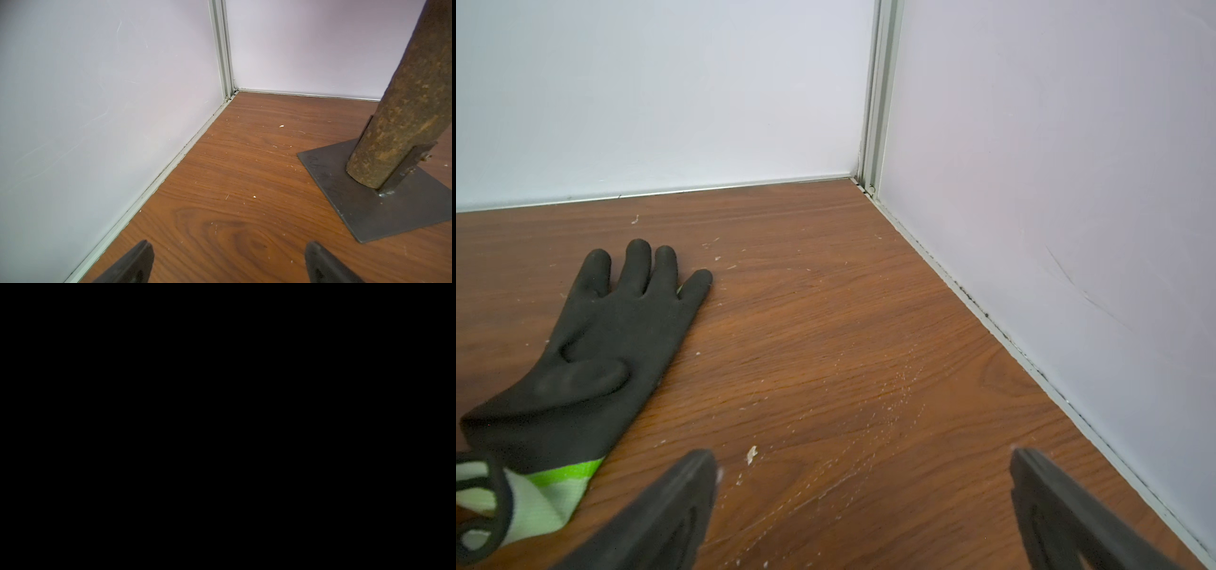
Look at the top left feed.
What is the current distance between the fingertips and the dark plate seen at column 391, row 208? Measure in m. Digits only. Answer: 0.229
